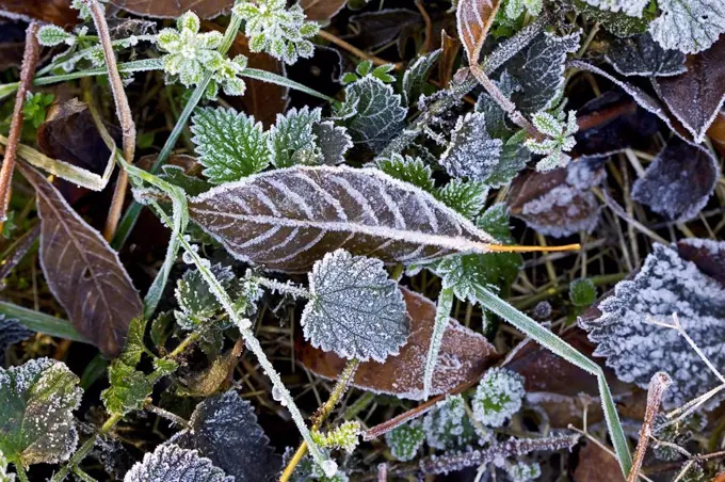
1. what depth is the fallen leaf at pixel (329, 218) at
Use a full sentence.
The range from the camera to the fallen leaf at pixel (329, 218) is 30.4 cm.
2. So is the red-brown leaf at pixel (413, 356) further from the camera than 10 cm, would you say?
yes
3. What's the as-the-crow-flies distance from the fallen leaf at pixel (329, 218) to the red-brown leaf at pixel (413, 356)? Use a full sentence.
Taking depth into account, the fallen leaf at pixel (329, 218) and the red-brown leaf at pixel (413, 356) are 4.9 cm apart.
